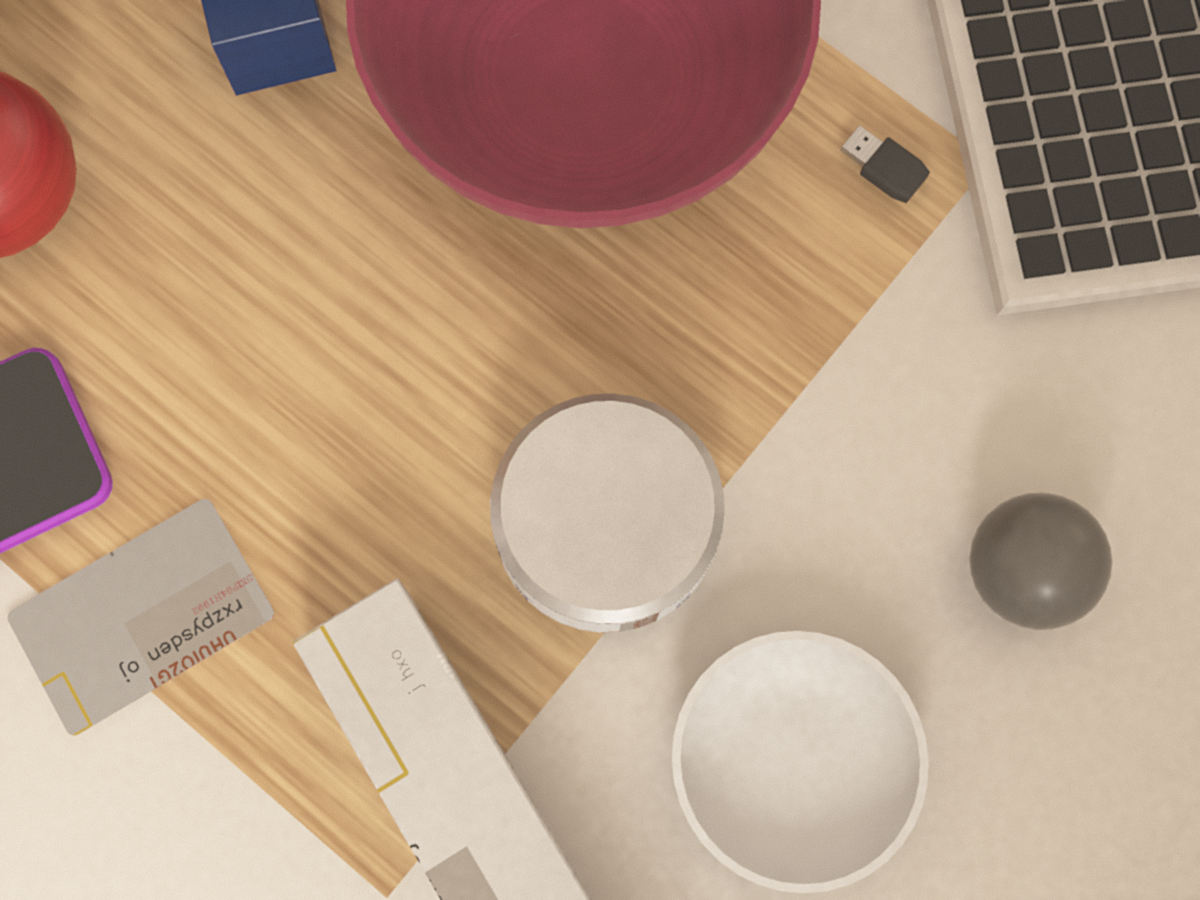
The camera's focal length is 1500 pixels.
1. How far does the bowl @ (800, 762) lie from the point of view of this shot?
Approximately 54.8 cm.
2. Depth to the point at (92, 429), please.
Approximately 57.8 cm.
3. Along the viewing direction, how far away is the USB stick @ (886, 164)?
Approximately 59.9 cm.
